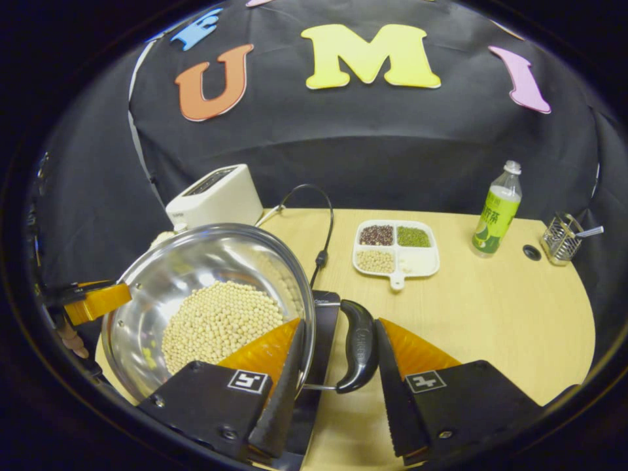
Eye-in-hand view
How far off is pixel (497, 326) from pixel (366, 225)? Give it in m. Round it. Tell me briefly.
Answer: It's about 0.34 metres.
what depth is pixel (420, 163) at
Give it in m. Round it. Tell me briefly.
Answer: 0.50 metres from the camera.
Using depth, how far is pixel (420, 163) from pixel (428, 268)? Give it in m. Round it. Tell me briefly.
Answer: roughly 0.36 metres
Quick one: depth of pixel (366, 225)? Give it in m. Round it. Tell me briefly.
Answer: Estimated at 0.44 metres.
